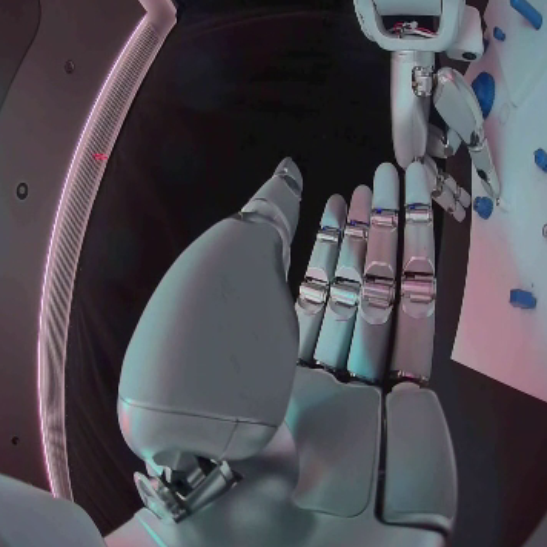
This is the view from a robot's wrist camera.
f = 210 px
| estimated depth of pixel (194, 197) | 63.6 centimetres |
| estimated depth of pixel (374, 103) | 49.1 centimetres |
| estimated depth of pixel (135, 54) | 74.1 centimetres |
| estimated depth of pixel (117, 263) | 69.3 centimetres |
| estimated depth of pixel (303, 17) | 57.7 centimetres |
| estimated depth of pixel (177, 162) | 67.3 centimetres |
